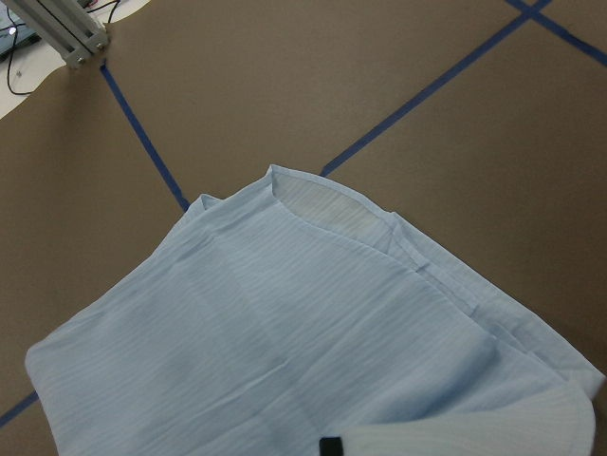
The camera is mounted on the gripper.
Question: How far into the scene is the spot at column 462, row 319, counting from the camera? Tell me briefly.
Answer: Approximately 34.5 cm.

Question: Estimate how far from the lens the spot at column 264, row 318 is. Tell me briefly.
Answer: The camera is 39.3 cm from the spot at column 264, row 318.

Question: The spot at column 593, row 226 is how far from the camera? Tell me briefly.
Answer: The depth is 34.2 cm.

